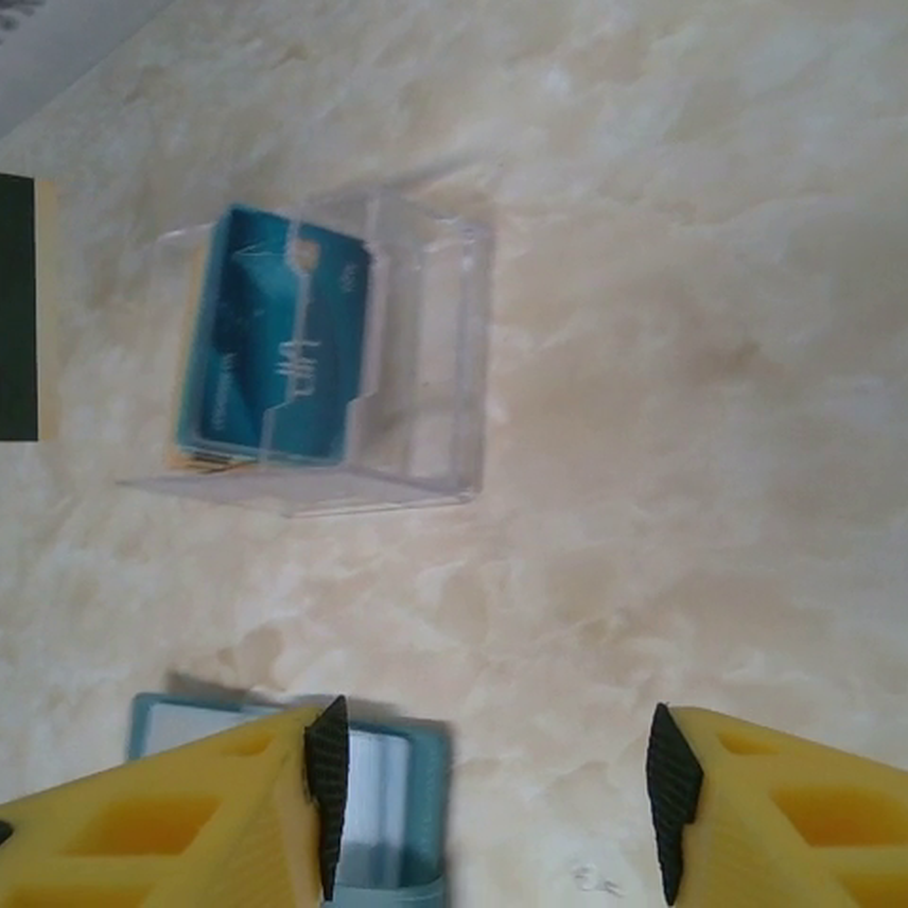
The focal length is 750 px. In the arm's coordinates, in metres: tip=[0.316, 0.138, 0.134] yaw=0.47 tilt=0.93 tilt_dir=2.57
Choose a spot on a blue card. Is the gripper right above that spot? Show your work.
Blue card: at (275, 341)
Going straight down, the gripper lands at: (764, 721)
Offset right in the picture ≈ -0.138 m
Offset up in the picture ≈ 0.125 m
Picture right, in the arm's axes = (cos(yaw), sin(yaw)) = (cos(0.47), sin(0.47)) = (0.892, 0.453)
Picture up, in the arm's axes = (-sin(yaw), cos(yaw)) = (-0.453, 0.892)
Move = offset right × picture right + offset up × picture up = -0.138 × (0.892, 0.453) + 0.125 × (-0.453, 0.892) = (-0.180, 0.049) m
Goal = tip + move = (0.316, 0.138) + (-0.180, 0.049) = (0.136, 0.187) m
Length of the move = √((-0.180)² + 0.049²) = 0.187 m
Lined up (within 0.02 m)? 0.187 ≥ 0.02, so no
